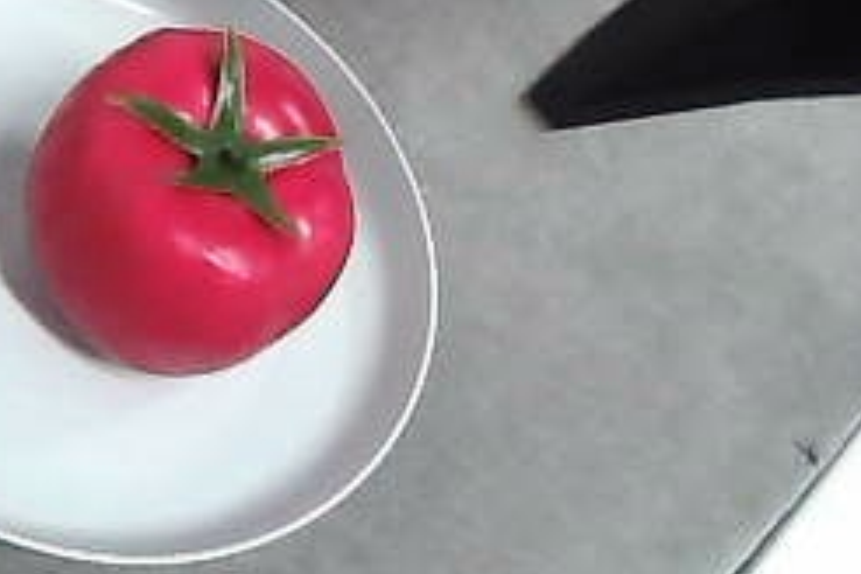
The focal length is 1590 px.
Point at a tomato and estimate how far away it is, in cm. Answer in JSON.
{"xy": [190, 201], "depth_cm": 36.4}
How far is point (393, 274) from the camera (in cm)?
44.2
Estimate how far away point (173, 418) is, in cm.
40.3
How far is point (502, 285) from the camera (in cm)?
46.9
